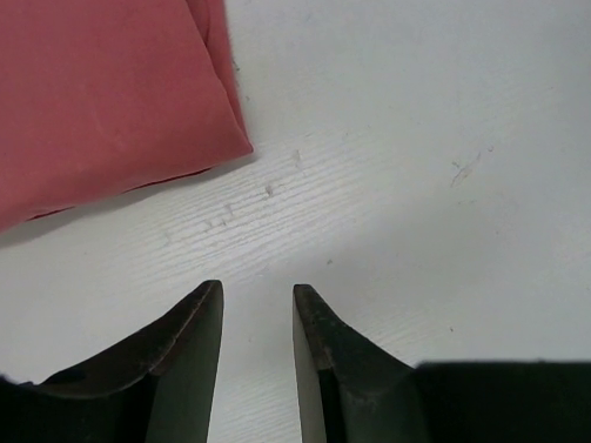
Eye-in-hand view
Relative to the camera, the spot at pixel (464, 119) sits at a depth of 0.313 m.
The spot at pixel (105, 203) lies at roughly 0.310 m from the camera.
The range from the camera to the spot at pixel (194, 48) is 0.264 m.
The photo places the spot at pixel (451, 29) at a depth of 0.316 m.
The spot at pixel (534, 176) lies at roughly 0.312 m from the camera.
Going straight from the spot at pixel (451, 29) to the spot at pixel (457, 135) covers 0.071 m.
The estimated depth of the spot at pixel (240, 282) from the camera is 0.308 m.
The camera sees the spot at pixel (457, 135) at a depth of 0.313 m.
